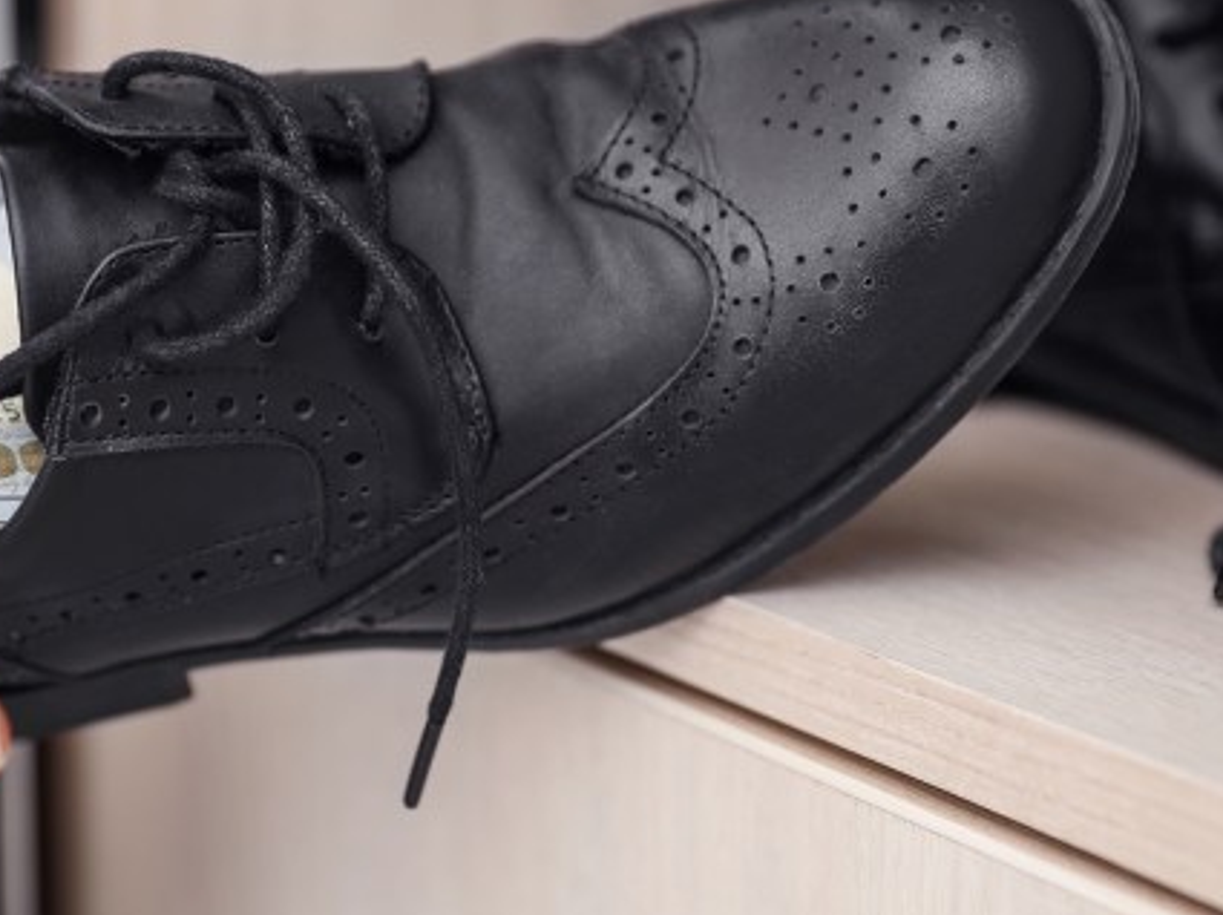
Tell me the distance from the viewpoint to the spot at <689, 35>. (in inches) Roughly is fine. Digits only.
19
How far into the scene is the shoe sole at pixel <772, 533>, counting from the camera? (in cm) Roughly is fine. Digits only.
46
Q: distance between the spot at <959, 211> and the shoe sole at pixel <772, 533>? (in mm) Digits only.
64
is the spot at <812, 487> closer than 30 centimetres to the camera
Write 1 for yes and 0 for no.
0
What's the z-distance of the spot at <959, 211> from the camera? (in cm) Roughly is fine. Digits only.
45
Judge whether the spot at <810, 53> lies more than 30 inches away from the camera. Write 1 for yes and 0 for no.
0
